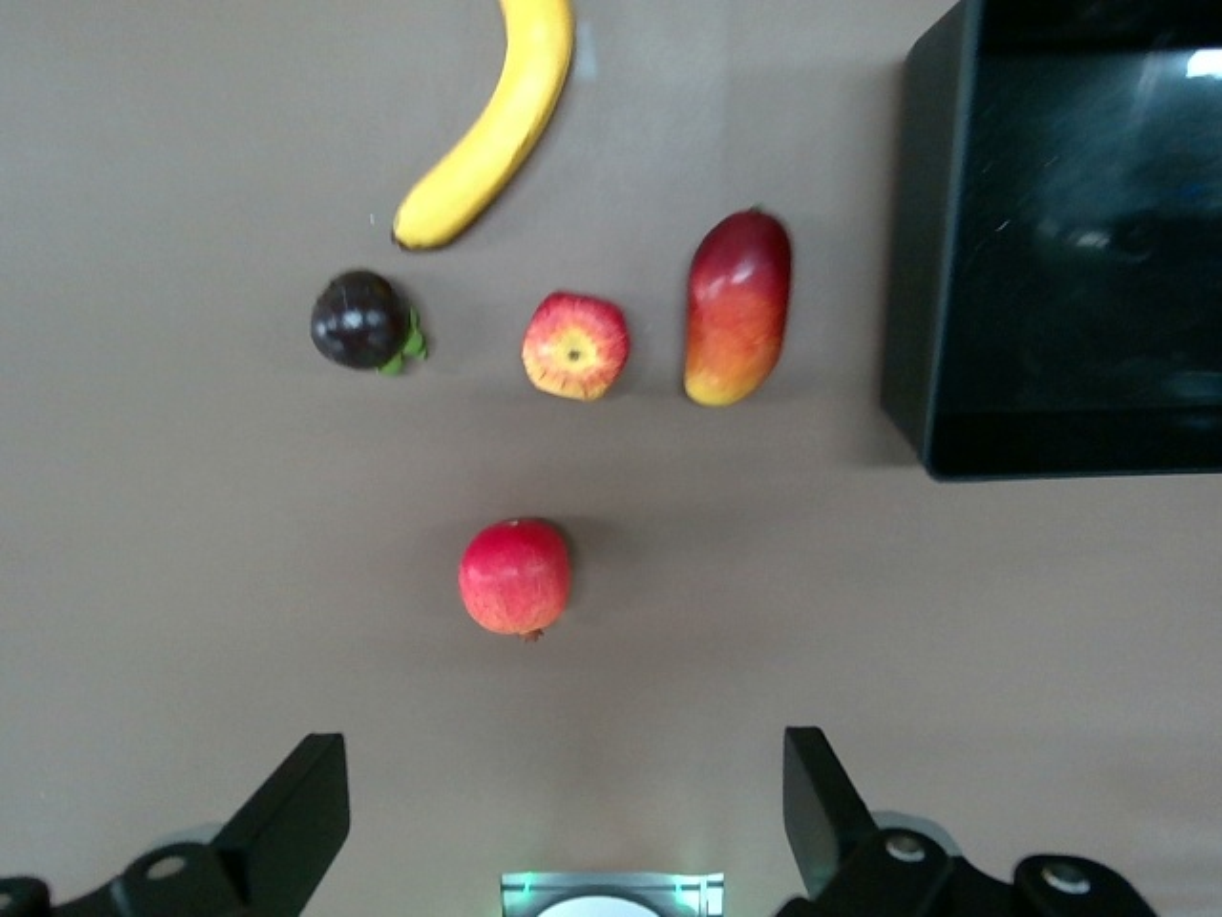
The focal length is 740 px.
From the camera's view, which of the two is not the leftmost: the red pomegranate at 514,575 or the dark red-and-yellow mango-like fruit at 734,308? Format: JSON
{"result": "the dark red-and-yellow mango-like fruit"}
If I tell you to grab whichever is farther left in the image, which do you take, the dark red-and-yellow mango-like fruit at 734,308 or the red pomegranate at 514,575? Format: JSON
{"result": "the red pomegranate"}
